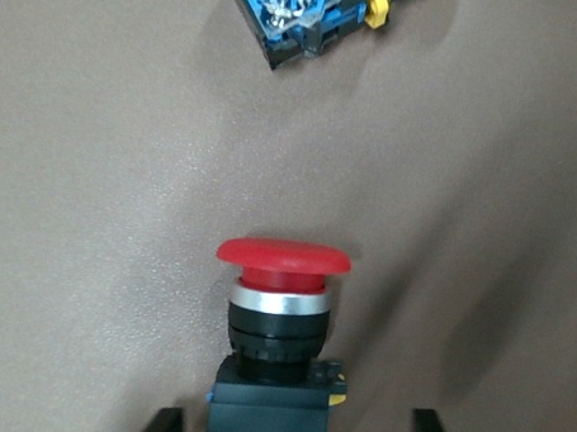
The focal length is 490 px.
- viewer distance to pixel (441, 409): 0.158 m
- the red button at (274, 400) range from camera: 0.131 m
- camera depth of pixel (308, 400): 0.130 m
- pixel (221, 110) camera distance: 0.162 m
